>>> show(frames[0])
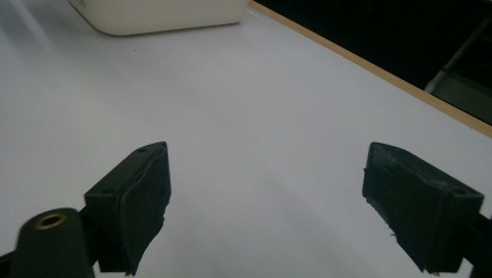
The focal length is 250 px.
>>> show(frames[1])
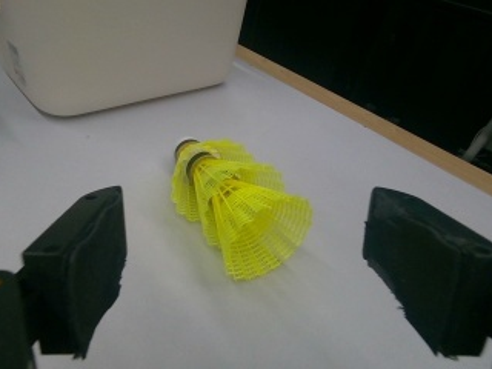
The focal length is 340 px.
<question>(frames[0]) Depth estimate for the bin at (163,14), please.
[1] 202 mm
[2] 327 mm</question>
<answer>2</answer>
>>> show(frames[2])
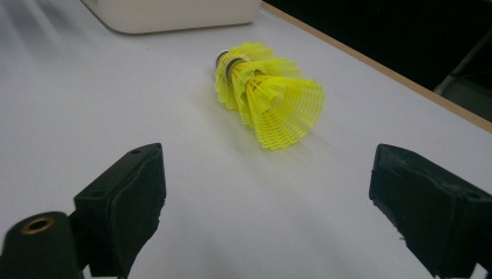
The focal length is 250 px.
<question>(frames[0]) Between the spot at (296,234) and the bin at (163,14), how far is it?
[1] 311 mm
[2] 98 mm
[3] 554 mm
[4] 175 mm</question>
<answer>1</answer>
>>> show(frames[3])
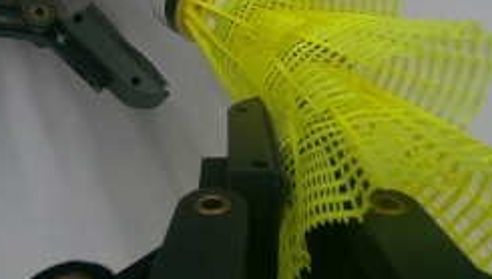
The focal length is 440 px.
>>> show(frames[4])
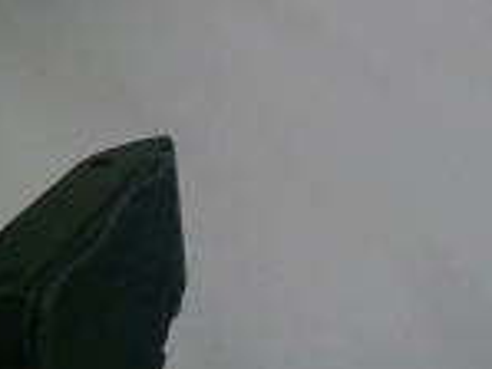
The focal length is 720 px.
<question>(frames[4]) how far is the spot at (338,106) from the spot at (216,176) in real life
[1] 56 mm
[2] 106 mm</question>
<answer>1</answer>
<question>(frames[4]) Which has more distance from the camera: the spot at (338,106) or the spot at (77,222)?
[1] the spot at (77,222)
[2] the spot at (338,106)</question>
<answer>2</answer>
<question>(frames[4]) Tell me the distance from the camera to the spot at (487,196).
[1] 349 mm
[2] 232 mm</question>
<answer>2</answer>
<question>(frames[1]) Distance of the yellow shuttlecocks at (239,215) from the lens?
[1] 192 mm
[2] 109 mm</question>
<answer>1</answer>
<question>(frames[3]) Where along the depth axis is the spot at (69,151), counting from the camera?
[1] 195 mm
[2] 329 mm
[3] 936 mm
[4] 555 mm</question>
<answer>1</answer>
